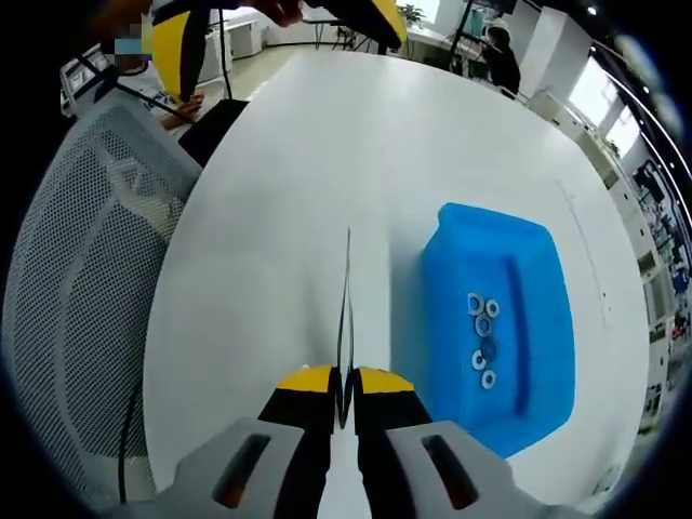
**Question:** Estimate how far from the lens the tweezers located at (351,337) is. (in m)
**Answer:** 0.150

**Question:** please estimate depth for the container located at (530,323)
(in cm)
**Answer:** 15.3

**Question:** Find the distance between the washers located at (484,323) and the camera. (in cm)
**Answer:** 15.8

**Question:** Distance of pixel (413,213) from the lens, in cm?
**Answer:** 19.9

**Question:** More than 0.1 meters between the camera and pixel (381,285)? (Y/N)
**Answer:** Y

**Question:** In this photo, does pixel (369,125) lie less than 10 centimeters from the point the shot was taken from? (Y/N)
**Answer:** N

